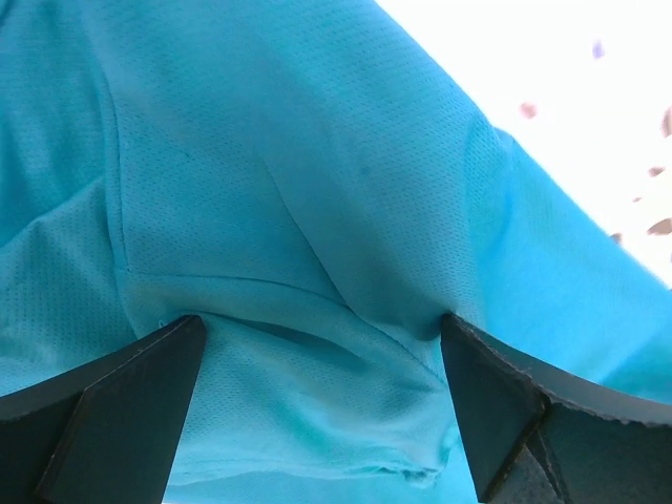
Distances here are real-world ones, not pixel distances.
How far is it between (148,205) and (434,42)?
3.97 inches

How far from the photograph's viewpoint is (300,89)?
4.46 inches

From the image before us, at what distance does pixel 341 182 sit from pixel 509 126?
0.229 ft

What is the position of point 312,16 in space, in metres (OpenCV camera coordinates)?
(-0.008, -0.064, 0.108)

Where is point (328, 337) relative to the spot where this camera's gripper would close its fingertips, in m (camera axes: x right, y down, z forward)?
(0.003, 0.006, 0.003)

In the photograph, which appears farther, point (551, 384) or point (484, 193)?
point (484, 193)

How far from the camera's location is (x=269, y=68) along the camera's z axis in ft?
0.364

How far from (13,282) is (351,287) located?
0.102m

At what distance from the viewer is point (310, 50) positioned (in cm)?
11.1

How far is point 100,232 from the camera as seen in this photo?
0.407 ft

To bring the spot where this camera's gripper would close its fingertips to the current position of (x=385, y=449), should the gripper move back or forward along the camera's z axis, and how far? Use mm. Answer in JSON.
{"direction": "forward", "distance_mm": 40}

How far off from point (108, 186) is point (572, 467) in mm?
130

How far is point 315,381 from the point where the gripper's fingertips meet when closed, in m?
0.023

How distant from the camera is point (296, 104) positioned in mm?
115

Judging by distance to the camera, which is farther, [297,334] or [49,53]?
[297,334]

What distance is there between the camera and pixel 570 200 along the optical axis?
0.524 ft

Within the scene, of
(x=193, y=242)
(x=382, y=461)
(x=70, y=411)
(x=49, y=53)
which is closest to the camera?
(x=70, y=411)

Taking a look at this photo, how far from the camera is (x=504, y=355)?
10.1cm

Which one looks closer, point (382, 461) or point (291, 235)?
point (291, 235)

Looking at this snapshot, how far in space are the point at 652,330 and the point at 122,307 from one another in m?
0.240

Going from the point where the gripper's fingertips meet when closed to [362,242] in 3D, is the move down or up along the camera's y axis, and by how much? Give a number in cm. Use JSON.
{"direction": "up", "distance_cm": 2.9}

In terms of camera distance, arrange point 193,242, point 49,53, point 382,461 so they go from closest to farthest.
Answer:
point 49,53
point 193,242
point 382,461

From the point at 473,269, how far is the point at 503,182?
0.033 m

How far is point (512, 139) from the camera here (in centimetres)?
14.4

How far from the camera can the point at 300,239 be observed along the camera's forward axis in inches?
5.42

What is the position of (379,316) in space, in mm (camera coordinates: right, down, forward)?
(13, 22, 151)

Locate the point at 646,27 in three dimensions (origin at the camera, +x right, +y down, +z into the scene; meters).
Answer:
(0.108, -0.081, 0.145)
